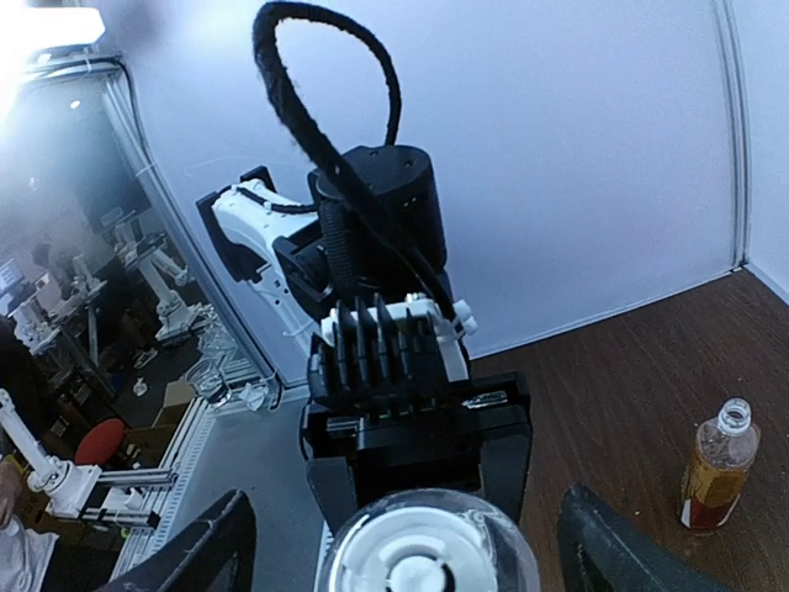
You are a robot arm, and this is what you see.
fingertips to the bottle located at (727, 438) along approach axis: 13.7cm.
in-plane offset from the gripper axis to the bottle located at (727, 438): Right by 28.4cm and down by 13.8cm.
